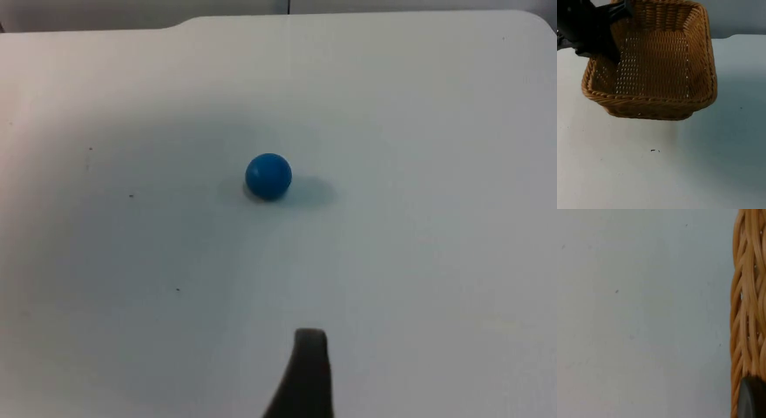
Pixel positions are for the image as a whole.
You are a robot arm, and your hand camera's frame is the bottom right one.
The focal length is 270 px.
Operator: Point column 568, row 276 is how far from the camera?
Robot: 20.9 centimetres
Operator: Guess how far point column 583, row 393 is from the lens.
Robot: 21.3 centimetres
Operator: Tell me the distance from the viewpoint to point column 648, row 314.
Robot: 23.2 centimetres
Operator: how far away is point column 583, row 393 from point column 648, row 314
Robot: 8.2 centimetres
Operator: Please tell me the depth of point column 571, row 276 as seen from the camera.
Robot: 21.0 centimetres
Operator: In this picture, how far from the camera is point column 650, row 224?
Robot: 24.0 centimetres
